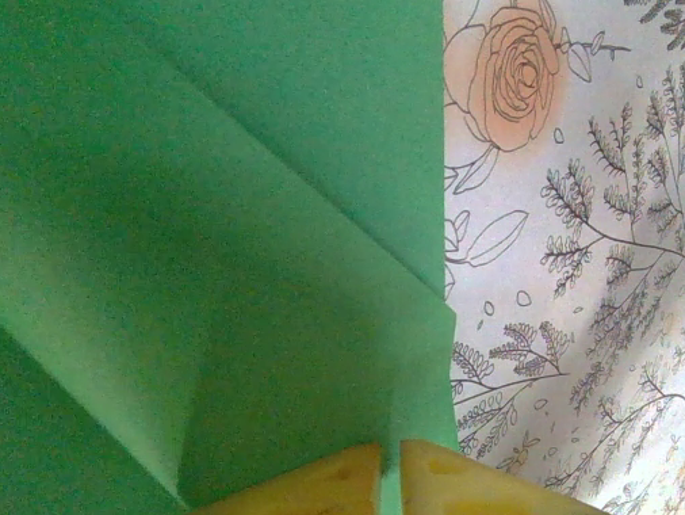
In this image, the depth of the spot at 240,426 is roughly 71 mm.
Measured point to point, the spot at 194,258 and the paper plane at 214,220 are 5 mm apart.
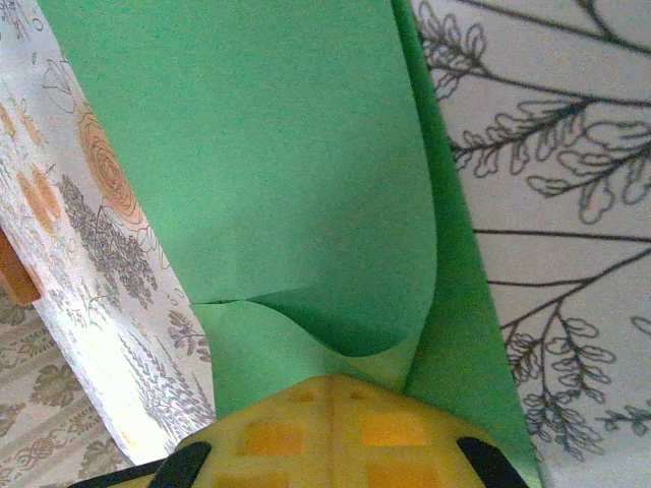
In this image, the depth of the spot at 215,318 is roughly 121 mm.
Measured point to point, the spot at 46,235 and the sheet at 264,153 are 247 mm apart.
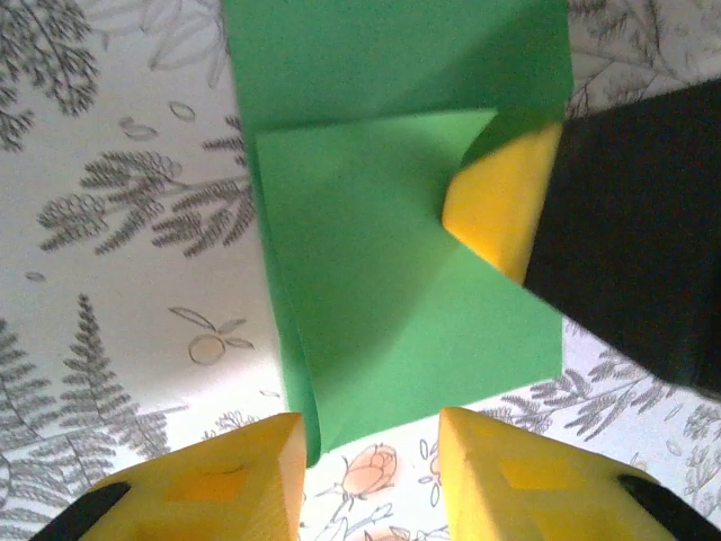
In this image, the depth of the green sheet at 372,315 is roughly 126 mm.
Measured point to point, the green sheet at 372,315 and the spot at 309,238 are 29 mm apart.
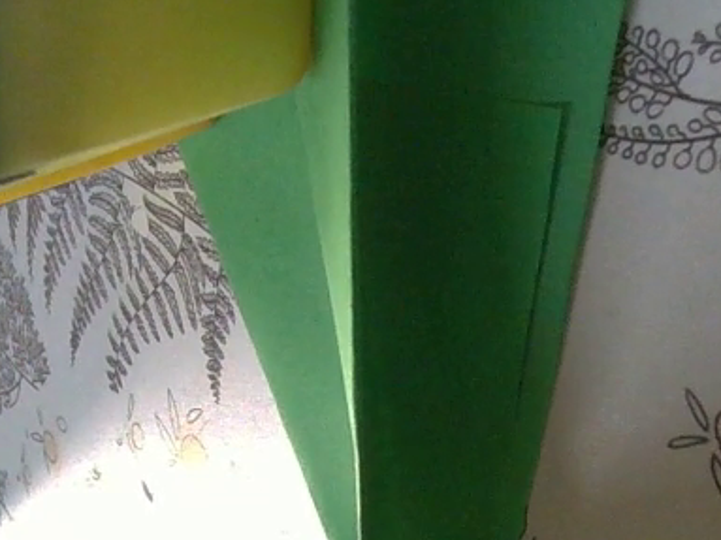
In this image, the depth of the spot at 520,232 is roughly 79 mm.
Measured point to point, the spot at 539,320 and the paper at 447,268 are 12 mm apart.
